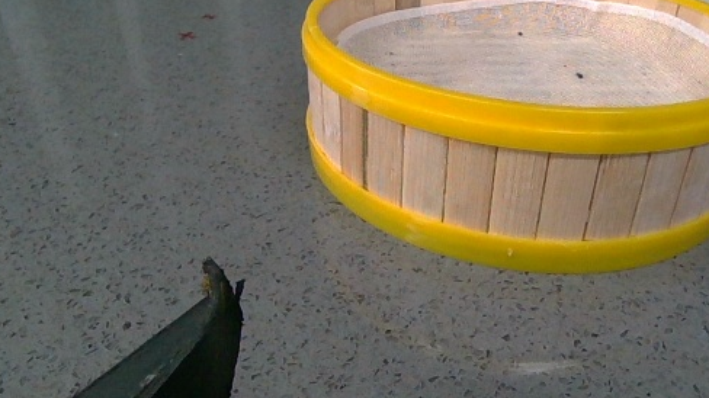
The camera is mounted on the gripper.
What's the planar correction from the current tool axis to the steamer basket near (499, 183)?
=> 1.7 cm right and 3.3 cm down
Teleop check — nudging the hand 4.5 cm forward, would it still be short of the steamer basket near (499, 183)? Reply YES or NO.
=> YES
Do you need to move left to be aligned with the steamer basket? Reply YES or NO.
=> NO
